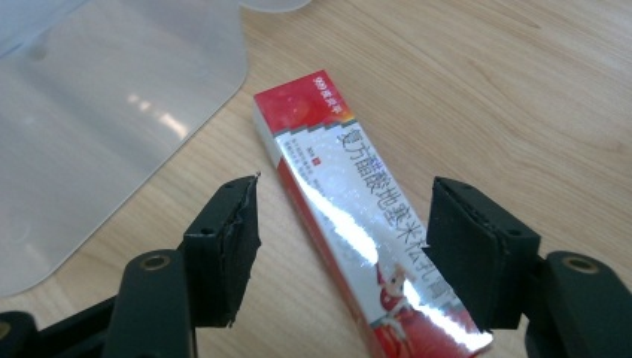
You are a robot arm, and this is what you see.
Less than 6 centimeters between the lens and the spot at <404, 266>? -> no
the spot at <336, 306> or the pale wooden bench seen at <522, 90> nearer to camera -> the spot at <336, 306>
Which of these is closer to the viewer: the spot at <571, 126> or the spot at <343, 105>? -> the spot at <343, 105>
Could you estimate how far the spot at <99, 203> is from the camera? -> 15.7 centimeters
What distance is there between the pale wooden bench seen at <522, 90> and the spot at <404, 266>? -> 14.5 centimeters
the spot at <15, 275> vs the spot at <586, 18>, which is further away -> the spot at <586, 18>
